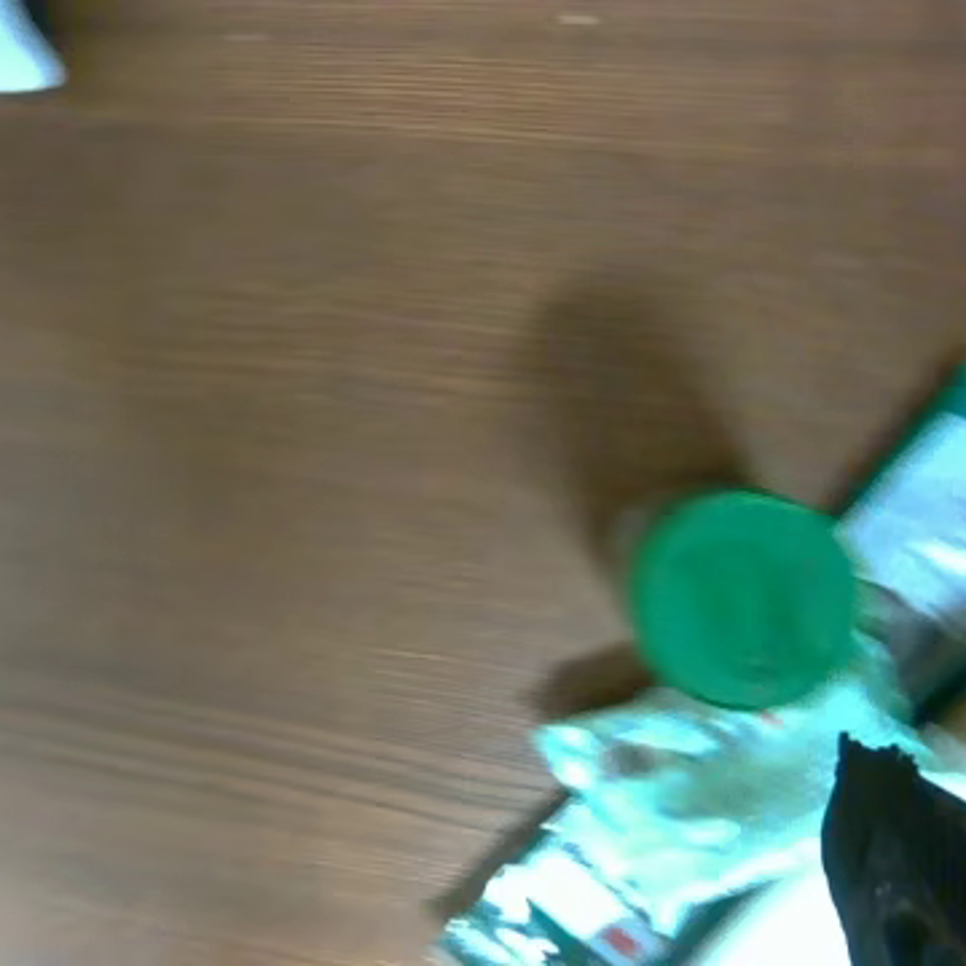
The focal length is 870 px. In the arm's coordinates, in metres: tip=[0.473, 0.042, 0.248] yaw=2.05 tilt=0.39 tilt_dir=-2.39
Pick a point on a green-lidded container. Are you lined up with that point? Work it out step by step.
Green-lidded container: at (741, 564)
Going straight down, the gripper lands at: (443, 538)
Offset right in the image ~ 0.090 m
Offset up in the image ~ 0.003 m
Image right, in the arm's axes = (cos(yaw), sin(yaw)) = (cos(2.05), sin(2.05)) = (-0.461, 0.887)
Image up, in the arm's axes = (-sin(yaw), cos(yaw)) = (-0.887, -0.461)
Move = offset right * image right + offset up * image up = 0.090 * (-0.461, 0.887) + 0.003 * (-0.887, -0.461) = (-0.044, 0.078) m
New position = tip + move = (0.473, 0.042) + (-0.044, 0.078) = (0.429, 0.120) m
Length of the move = sqrt((-0.044)**2 + 0.078**2) = 0.090 m
Lined up (within 0.02 m)? 0.090 >= 0.02, so no
